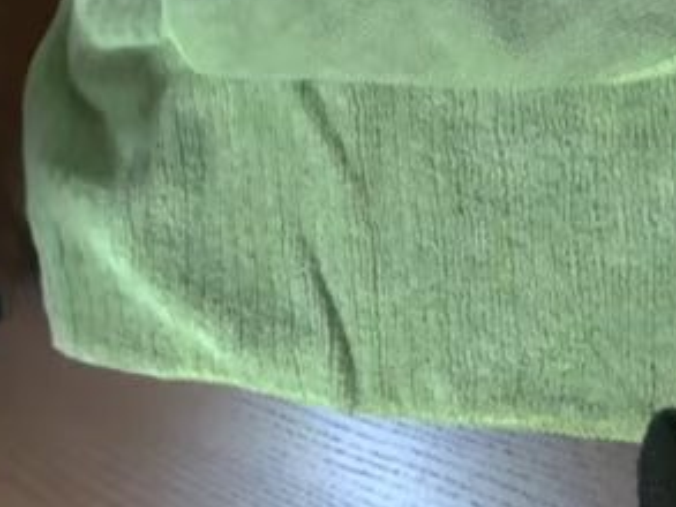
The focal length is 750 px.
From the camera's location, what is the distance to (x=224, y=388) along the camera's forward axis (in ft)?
1.057

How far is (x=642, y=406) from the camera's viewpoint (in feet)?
0.812

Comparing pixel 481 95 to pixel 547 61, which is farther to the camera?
pixel 481 95

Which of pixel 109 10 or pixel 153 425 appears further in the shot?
pixel 153 425

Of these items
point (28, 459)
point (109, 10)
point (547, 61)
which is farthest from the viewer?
point (28, 459)

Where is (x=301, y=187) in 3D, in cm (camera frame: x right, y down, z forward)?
(-1.5, -2.6, 29.1)

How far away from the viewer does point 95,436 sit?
1.177ft

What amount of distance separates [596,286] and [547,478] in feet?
0.230

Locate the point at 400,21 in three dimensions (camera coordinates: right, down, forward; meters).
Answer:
(0.020, -0.075, 0.237)

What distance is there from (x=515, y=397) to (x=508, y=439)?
0.017m

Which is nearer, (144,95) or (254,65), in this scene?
(254,65)

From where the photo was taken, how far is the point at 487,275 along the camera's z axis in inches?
10.42

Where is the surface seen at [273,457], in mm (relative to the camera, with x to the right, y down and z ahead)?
(-27, 84, 316)

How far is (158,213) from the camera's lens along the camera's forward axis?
12.71 inches

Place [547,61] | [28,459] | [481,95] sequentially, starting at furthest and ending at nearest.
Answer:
1. [28,459]
2. [481,95]
3. [547,61]

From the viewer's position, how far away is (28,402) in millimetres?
376

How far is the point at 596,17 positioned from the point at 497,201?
0.069 meters

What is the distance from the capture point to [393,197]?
0.903 ft

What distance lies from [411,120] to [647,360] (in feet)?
0.362

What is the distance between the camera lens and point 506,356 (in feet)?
0.871

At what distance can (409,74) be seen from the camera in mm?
248

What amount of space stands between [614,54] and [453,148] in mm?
63

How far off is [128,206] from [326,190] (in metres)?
0.098
